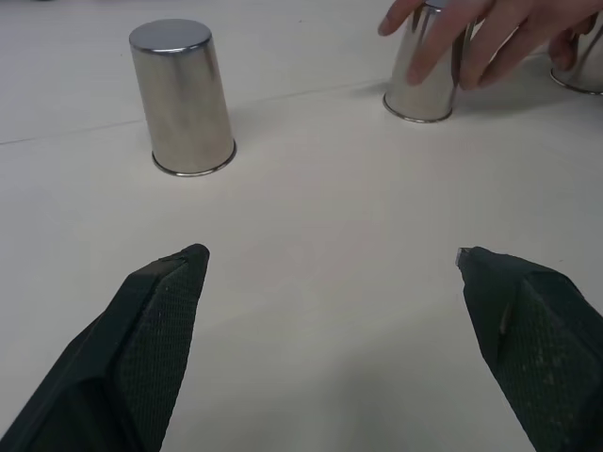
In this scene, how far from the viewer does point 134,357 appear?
0.201 feet

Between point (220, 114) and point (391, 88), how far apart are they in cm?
14.3

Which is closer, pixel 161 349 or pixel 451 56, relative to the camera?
pixel 161 349

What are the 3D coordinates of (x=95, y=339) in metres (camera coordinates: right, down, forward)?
(-0.034, 0.019, 0.061)

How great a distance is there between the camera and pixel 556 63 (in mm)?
343

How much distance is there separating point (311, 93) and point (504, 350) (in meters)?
0.29

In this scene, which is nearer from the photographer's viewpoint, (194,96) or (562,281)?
(562,281)

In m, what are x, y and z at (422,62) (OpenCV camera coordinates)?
(0.087, -0.118, 0.265)

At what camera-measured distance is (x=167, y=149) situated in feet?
0.81

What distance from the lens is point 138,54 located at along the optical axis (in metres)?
0.21

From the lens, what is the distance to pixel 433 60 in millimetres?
261

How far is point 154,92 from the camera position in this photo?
8.72 inches

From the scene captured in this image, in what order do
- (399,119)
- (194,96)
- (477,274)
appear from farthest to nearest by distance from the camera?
(399,119) → (194,96) → (477,274)

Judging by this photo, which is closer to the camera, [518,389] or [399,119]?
[518,389]

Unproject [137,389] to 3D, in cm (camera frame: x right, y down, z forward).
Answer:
(-2.8, 2.7, 6.2)

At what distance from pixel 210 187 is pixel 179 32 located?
0.10 metres

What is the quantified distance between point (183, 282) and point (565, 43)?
39.6 cm

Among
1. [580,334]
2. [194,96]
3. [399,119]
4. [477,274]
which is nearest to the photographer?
[580,334]

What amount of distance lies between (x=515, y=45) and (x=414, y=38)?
6.9 centimetres

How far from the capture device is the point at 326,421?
0.429 feet

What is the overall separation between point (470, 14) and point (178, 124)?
0.661 feet

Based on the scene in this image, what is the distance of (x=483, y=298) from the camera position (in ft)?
0.28

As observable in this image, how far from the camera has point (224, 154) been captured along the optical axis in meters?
0.26
